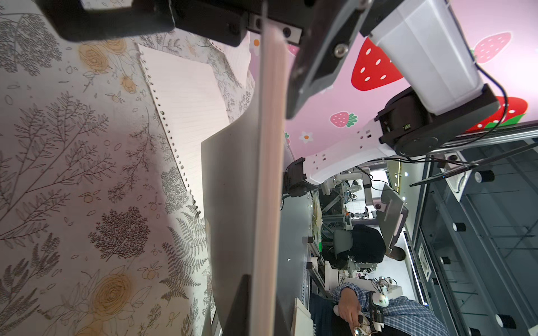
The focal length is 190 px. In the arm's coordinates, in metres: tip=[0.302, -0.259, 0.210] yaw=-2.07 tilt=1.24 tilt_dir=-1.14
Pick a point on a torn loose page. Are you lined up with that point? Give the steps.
Torn loose page: pixel (186, 96)
Where the gripper would land, going straight down: (92, 271)
Error right in the picture ~ 0.059 m
Error up in the picture ~ 0.253 m
Picture right, in the arm's axes = (cos(yaw), sin(yaw)) = (cos(-2.07), sin(-2.07)) = (-0.479, -0.878)
Picture up, in the arm's axes = (-sin(yaw), cos(yaw)) = (0.878, -0.479)
Move = error right * picture right + error up * picture up = 0.059 * (-0.479, -0.878) + 0.253 * (0.878, -0.479) = (0.194, -0.173) m
New position = tip + move = (0.302, -0.259) + (0.194, -0.173) = (0.496, -0.432) m
Length of the move = sqrt(0.194**2 + (-0.173)**2) = 0.260 m
Lined up (within 0.02 m)? 0.260 >= 0.02, so no
